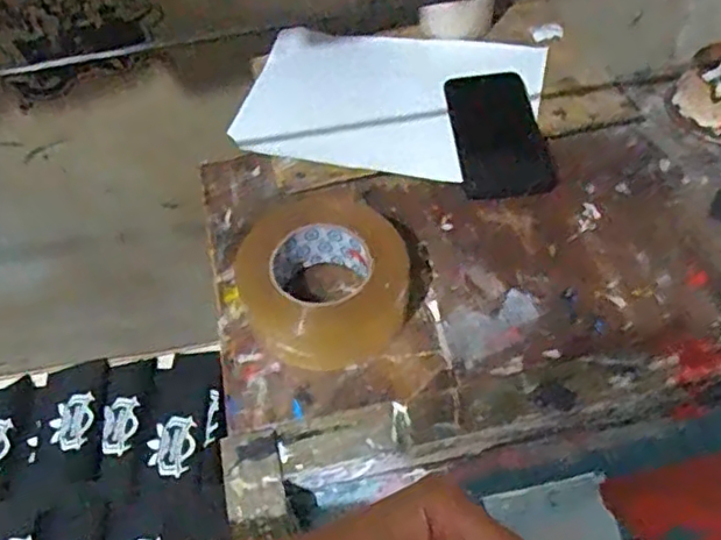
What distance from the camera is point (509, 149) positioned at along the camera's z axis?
68.5 centimetres

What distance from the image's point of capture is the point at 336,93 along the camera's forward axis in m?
0.760

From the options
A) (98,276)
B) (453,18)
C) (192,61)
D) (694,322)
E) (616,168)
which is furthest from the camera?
(98,276)

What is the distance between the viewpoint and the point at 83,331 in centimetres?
123.2

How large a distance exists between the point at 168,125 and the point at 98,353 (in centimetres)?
55.5

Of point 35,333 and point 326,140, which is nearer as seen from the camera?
point 326,140

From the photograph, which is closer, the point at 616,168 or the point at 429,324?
the point at 429,324

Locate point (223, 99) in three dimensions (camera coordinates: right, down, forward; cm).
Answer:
(-17.9, -22.2, 92.8)

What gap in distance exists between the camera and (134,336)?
49.97 inches

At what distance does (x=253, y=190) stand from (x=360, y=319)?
8.36 inches

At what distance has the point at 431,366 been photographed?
1.837 ft

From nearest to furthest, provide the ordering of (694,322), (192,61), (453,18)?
(694,322)
(453,18)
(192,61)

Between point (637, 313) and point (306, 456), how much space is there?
0.292m

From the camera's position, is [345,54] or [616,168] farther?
[345,54]

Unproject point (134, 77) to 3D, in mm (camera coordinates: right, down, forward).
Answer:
(-275, -234, 862)

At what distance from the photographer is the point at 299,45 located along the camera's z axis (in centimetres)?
80.9

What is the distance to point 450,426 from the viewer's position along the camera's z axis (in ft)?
1.591

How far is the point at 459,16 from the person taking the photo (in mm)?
789

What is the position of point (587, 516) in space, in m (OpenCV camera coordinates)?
(0.149, 0.162, 0.484)

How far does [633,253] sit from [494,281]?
0.392ft

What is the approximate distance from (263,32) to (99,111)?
229mm

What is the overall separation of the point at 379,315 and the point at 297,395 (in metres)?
0.086

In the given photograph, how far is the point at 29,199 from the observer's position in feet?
3.233
